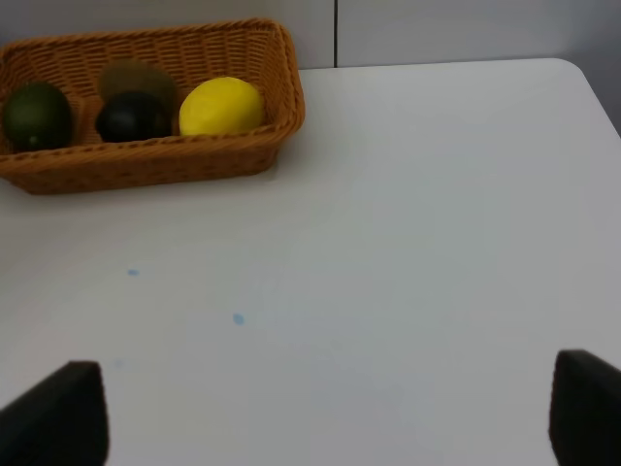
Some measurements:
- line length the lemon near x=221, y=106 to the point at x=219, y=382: 24.0 cm
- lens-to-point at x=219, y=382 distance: 41.5 cm
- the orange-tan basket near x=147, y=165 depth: 51.0 cm
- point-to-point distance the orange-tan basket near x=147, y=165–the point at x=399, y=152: 23.9 cm
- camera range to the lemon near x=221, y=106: 51.5 cm
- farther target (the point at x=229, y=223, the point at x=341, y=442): the point at x=229, y=223
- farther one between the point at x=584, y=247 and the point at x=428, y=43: the point at x=428, y=43
